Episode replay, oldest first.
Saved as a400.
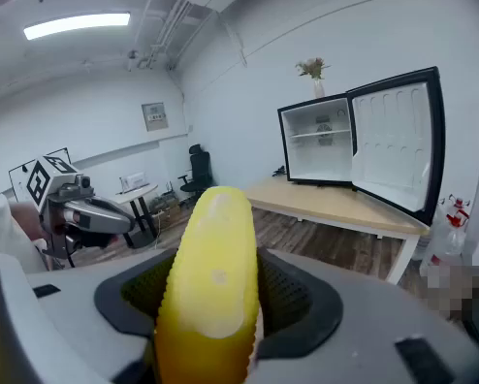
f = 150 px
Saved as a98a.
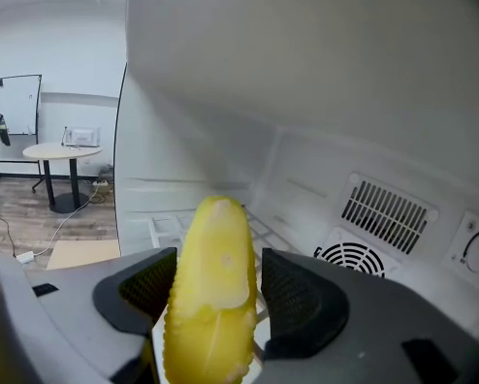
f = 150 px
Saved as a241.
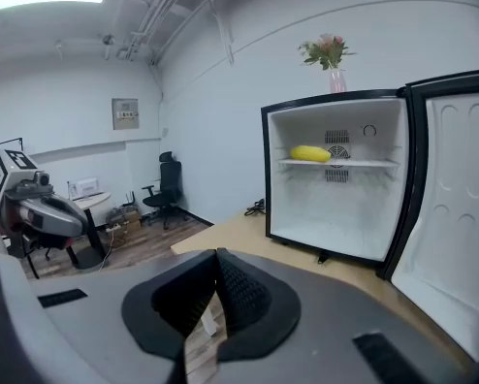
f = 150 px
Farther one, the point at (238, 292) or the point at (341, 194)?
The point at (341, 194) is deeper.
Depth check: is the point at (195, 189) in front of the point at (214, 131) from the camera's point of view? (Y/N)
N
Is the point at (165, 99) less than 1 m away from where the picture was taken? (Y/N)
N
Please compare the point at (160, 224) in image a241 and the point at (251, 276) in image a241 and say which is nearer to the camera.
The point at (251, 276) in image a241, by the look of it.
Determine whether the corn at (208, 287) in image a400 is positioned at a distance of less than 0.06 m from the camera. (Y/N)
N
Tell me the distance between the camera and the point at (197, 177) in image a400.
Its depth is about 2.87 m.
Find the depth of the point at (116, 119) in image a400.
It's roughly 1.87 m from the lens.
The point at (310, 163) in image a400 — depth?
Its depth is about 1.00 m.
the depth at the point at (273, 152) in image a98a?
That's 0.21 m.
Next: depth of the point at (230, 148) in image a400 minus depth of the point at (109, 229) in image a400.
Roughly 2.17 m.
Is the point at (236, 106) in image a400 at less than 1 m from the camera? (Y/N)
N
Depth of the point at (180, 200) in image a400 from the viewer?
The point at (180, 200) in image a400 sits about 2.99 m away.
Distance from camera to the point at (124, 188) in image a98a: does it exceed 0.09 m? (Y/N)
Y
